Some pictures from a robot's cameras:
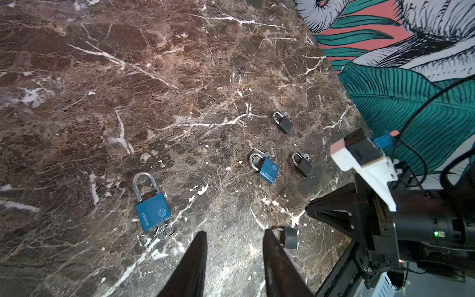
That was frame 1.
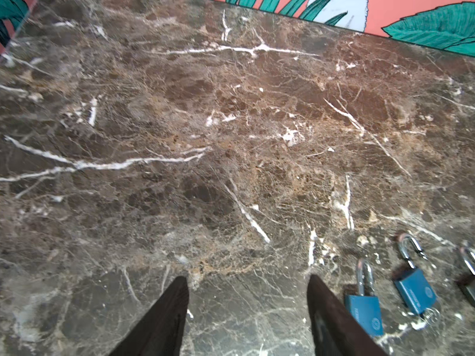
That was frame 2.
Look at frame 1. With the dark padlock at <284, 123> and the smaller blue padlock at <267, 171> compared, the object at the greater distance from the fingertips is the dark padlock.
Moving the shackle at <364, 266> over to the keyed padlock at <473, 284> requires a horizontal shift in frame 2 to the right.
